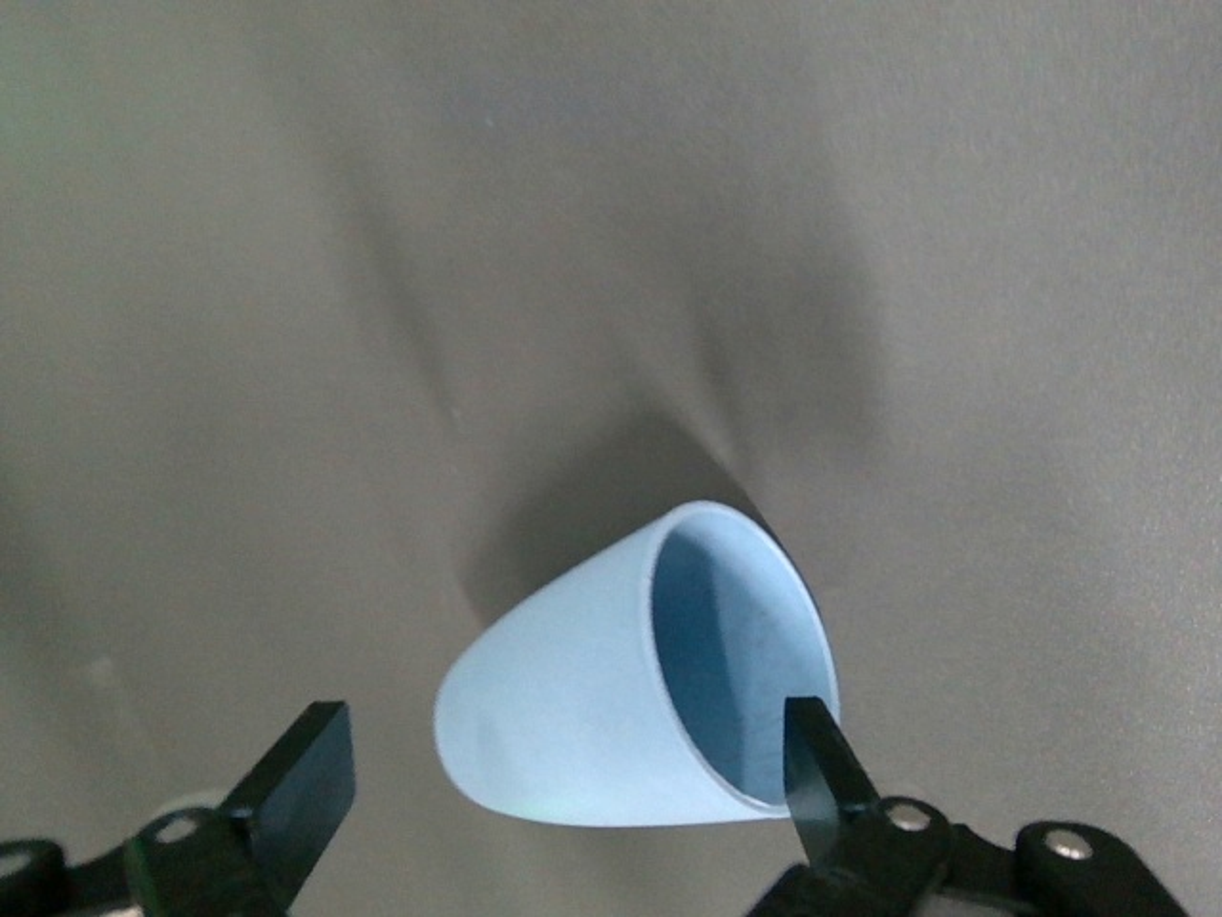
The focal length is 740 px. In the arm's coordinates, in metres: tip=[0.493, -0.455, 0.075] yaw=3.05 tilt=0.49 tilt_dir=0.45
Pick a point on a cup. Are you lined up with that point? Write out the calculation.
Cup: pixel (621, 702)
Going straight down, the gripper lands at: (584, 727)
Offset right in the image ≈ 0.010 m
Offset up in the image ≈ 0.011 m
Image right, in the arm's axes = (cos(yaw), sin(yaw)) = (cos(3.05), sin(3.05)) = (-0.996, 0.091)
Image up, in the arm's axes = (-sin(yaw), cos(yaw)) = (-0.091, -0.996)
Move = offset right * image right + offset up * image up = 0.010 * (-0.996, 0.091) + 0.011 * (-0.091, -0.996) = (-0.011, -0.010) m
Goal = tip + move = (0.493, -0.455) + (-0.011, -0.010) = (0.482, -0.465) m
Distance to move = sqrt((-0.011)^2 + (-0.010)^2) = 0.015 m
Lined up (within 0.02 m)? 0.015 < 0.02, so yes
